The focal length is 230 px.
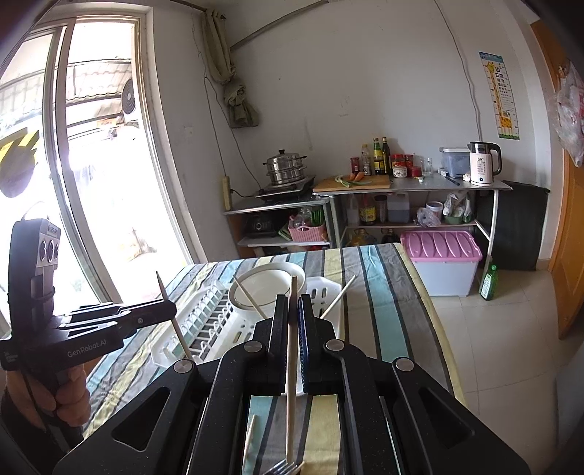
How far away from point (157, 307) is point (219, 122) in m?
1.613

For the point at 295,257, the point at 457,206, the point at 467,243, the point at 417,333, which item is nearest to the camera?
the point at 417,333

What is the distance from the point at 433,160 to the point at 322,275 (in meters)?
1.321

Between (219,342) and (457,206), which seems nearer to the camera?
(219,342)

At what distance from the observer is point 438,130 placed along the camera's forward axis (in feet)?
3.737

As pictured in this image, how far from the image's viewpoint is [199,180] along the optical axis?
1292 millimetres

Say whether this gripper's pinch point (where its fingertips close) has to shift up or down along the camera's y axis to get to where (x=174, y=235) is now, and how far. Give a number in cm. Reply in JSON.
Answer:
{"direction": "up", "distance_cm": 9.8}

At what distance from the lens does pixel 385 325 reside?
14.15 inches

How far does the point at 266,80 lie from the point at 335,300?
1.721 meters

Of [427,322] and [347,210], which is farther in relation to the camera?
[347,210]

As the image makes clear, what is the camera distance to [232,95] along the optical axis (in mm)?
1387

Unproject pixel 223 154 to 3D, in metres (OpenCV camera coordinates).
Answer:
(-0.475, -0.647, 1.462)

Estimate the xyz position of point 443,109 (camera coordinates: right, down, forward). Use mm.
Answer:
(1045, -925, 1053)

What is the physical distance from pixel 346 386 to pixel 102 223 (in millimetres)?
3106

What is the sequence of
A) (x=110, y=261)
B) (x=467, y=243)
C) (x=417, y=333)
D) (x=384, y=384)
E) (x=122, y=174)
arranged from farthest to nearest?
(x=110, y=261)
(x=122, y=174)
(x=467, y=243)
(x=417, y=333)
(x=384, y=384)

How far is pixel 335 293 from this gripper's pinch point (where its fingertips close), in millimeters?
347

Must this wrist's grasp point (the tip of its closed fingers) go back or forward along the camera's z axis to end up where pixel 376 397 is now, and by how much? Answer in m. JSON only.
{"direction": "back", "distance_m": 0.078}

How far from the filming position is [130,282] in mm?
2453

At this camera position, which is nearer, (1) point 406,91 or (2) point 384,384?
(2) point 384,384

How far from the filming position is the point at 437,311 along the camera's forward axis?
43.76 inches

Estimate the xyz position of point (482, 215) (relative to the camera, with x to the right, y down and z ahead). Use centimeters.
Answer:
(131.6, -20.2, 111.1)

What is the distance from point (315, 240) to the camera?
1378mm

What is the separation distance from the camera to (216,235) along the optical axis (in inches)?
57.23

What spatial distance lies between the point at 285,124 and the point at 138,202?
246.6 centimetres

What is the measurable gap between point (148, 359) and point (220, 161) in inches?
53.78

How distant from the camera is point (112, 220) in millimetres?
2464

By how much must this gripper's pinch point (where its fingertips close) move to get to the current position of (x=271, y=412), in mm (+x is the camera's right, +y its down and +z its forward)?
(-29, 202, 126)
